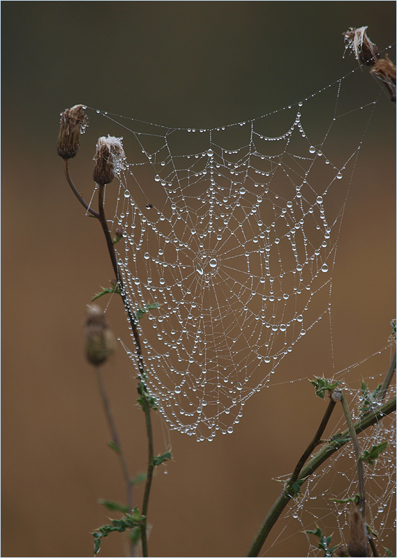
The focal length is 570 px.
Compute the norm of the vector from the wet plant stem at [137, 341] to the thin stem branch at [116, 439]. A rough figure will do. ~4 centimetres
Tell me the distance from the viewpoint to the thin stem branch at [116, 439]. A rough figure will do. ~20 centimetres
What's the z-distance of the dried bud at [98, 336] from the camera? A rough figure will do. ~21 centimetres
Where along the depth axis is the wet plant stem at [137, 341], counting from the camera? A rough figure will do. ~23 centimetres
